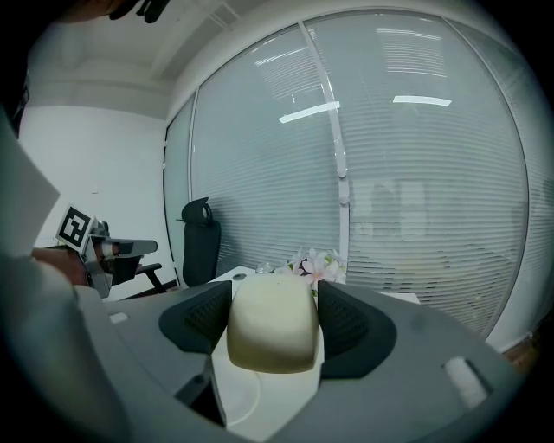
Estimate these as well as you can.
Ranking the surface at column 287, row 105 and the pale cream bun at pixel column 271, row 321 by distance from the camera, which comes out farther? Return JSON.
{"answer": "surface at column 287, row 105"}

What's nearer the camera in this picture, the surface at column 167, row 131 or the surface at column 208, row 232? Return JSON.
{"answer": "surface at column 208, row 232"}

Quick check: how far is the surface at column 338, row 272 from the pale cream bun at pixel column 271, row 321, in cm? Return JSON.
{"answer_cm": 27.3}

